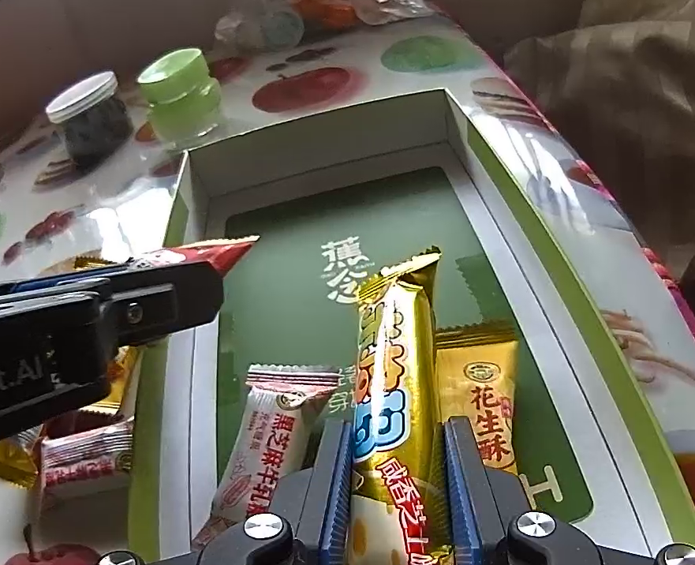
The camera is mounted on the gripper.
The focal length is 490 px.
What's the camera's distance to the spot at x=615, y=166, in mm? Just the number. 477
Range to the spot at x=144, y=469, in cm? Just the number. 13.4
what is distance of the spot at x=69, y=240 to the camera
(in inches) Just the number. 11.6
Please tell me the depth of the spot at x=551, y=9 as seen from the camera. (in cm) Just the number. 54.5
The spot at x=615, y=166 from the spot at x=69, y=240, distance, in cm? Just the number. 53.5
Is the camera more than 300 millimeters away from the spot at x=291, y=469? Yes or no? no
